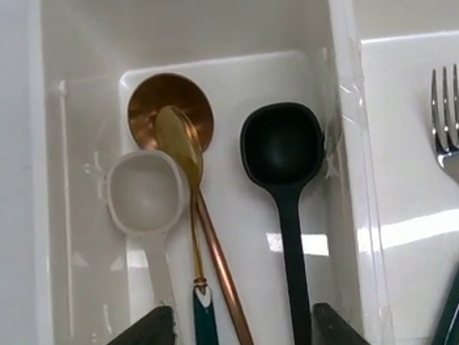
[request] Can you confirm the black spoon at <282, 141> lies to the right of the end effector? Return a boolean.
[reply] true
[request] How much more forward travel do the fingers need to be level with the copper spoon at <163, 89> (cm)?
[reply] 17.5 centimetres
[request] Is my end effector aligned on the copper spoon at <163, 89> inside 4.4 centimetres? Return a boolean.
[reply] false
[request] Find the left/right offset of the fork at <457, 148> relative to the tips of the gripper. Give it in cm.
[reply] right: 12.1 centimetres
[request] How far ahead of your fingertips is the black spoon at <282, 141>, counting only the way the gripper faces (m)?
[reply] 0.142 metres
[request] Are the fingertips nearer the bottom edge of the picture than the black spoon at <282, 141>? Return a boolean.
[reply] true
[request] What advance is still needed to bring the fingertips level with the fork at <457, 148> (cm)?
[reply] 15.7 centimetres
